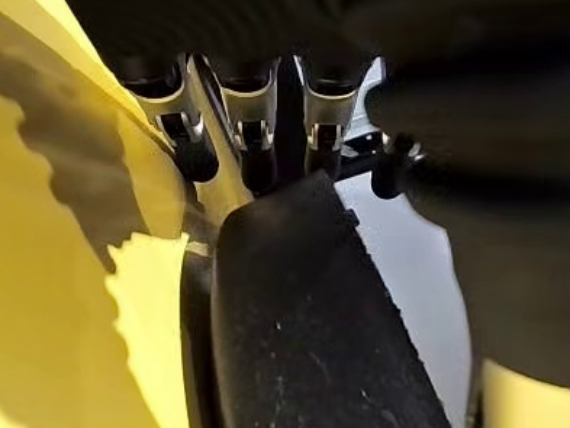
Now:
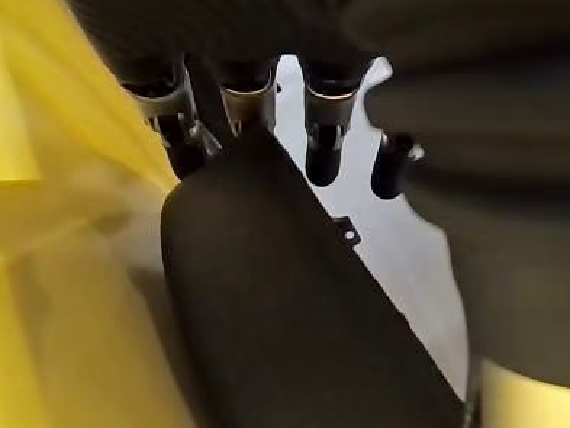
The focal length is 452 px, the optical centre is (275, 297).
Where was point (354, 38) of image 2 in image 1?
on the gripper
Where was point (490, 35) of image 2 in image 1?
on the gripper
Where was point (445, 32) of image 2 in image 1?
on the gripper
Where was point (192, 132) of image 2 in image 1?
on the gripper
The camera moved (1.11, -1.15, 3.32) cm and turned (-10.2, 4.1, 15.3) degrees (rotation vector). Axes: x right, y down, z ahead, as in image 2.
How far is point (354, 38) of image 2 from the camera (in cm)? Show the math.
Same point in image 1: it moves with the camera, so can't triangulate
Depth ≈ 6.3 cm
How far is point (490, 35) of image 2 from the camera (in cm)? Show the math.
Same point in image 1: it moves with the camera, so can't triangulate
Depth ≈ 4.8 cm
